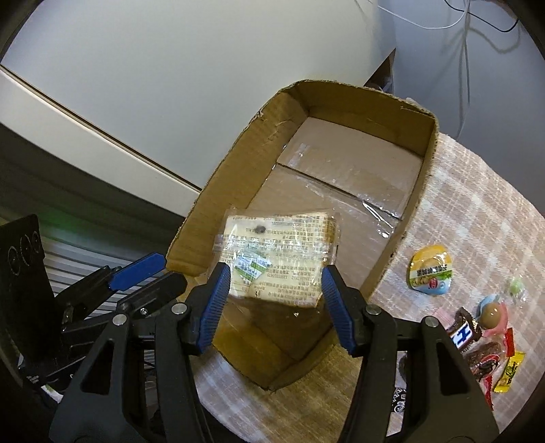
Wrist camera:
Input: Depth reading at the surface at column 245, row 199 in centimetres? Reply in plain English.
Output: It's 23.7 cm away.
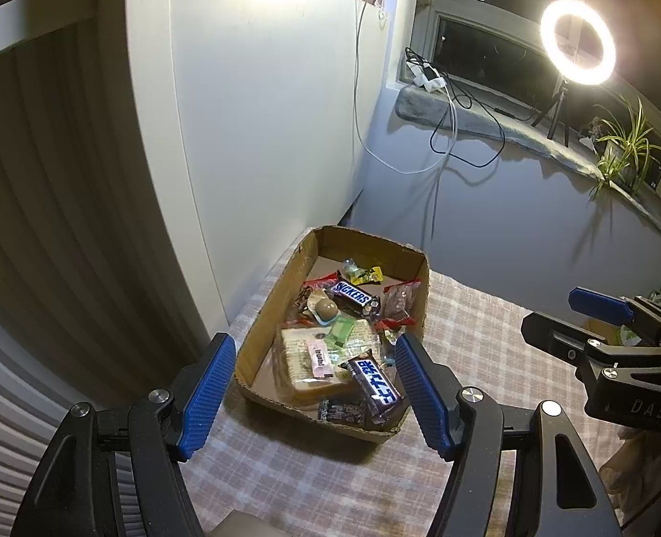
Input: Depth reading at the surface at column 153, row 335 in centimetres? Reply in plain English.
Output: It's 38.3 cm away.
